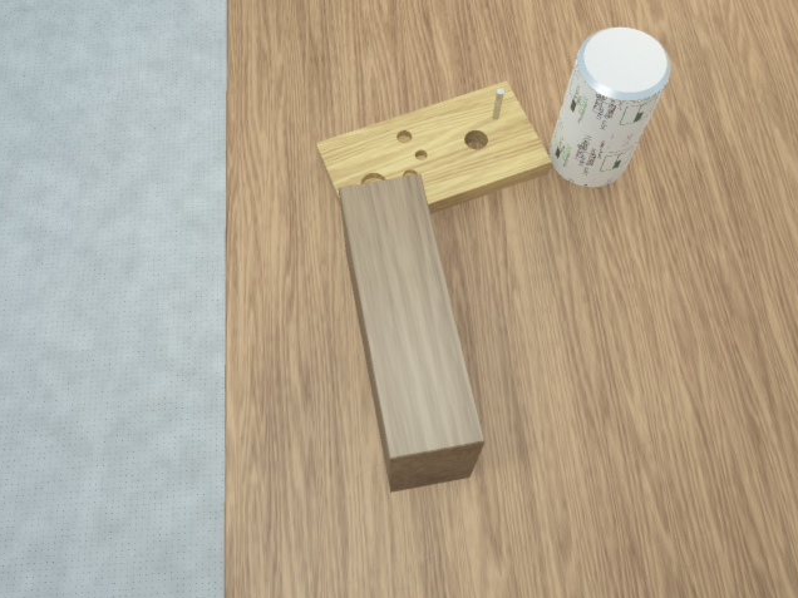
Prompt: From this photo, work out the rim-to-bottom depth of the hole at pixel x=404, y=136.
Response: 0.008 m

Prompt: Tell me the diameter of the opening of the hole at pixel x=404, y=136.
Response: 0.013 m

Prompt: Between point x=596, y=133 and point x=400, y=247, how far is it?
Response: 0.187 m

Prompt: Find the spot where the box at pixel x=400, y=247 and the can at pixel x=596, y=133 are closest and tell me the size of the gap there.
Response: 0.135 m

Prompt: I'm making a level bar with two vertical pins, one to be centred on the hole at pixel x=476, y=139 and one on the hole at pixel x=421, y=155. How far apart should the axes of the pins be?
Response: 0.048 m

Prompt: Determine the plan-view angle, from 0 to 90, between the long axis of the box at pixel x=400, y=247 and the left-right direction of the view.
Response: 79 deg

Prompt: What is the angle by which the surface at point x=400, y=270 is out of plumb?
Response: 90 deg

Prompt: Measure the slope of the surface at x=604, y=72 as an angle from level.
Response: 0 deg

